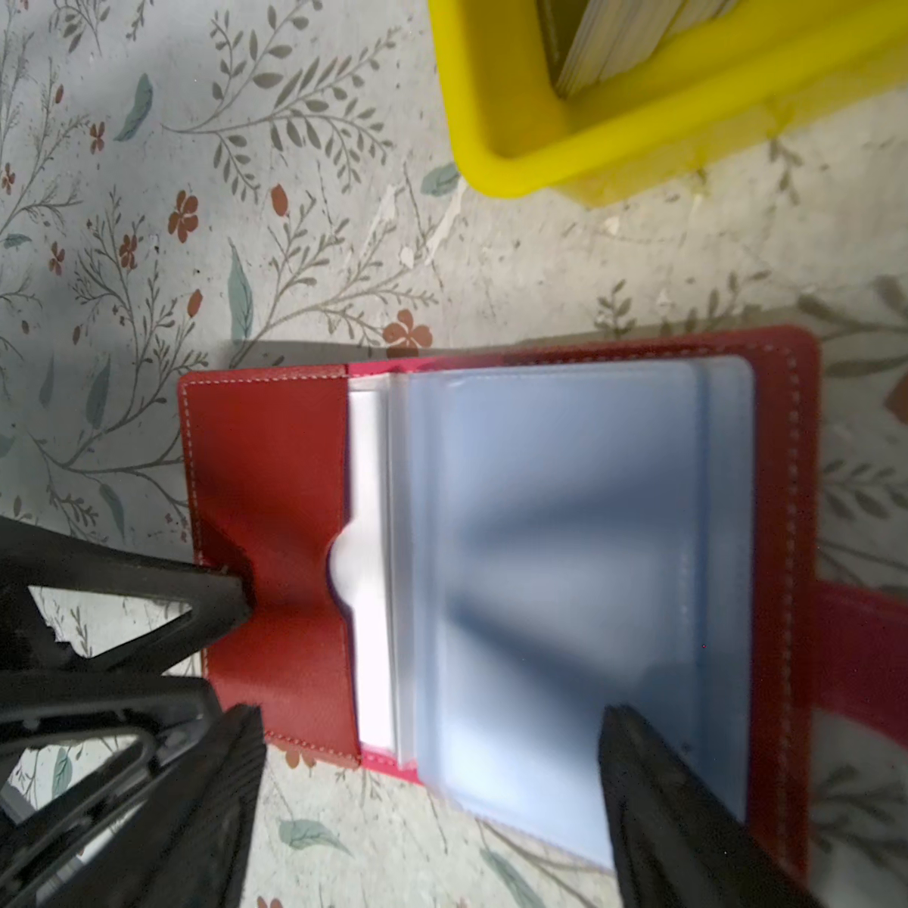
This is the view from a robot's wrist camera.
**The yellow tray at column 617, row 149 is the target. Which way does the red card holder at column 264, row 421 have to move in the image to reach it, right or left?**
right

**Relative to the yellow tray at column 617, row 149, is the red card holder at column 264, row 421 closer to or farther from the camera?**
farther

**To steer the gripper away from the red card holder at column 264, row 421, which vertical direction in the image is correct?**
down

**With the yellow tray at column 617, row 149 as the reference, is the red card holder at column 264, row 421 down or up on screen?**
down

